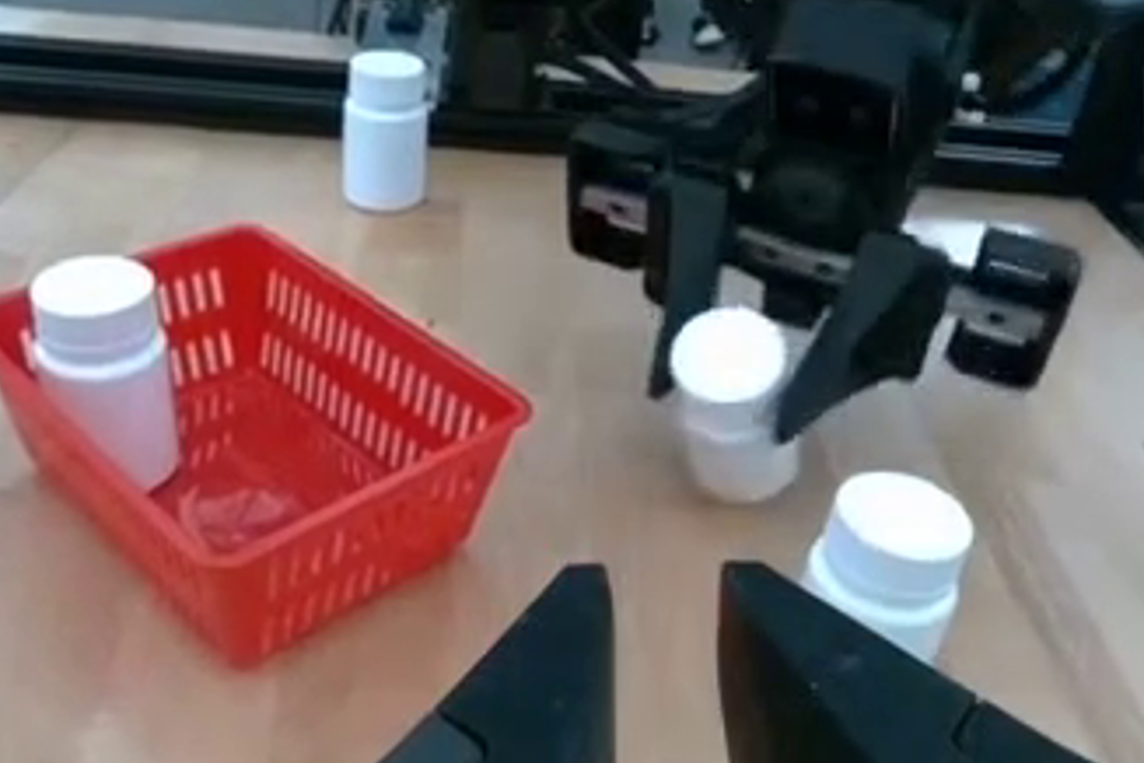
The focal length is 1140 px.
Q: Quick one: is the smooth round cap at <96, 313> under 0.7 inches wide?
A: No.
Q: Identify the one closer to the camera: the red basket at <344, 421> or the smooth round cap at <96, 313>.
A: The smooth round cap.
